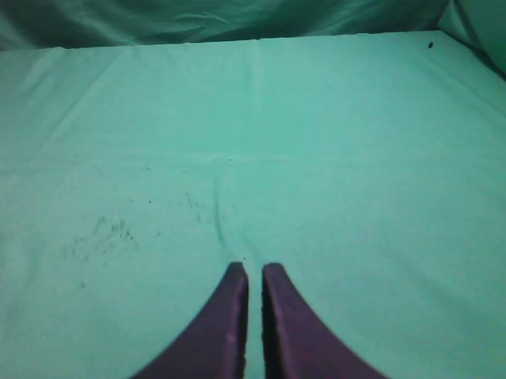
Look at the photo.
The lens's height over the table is 23.0 centimetres.
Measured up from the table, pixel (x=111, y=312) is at 0.0 centimetres.
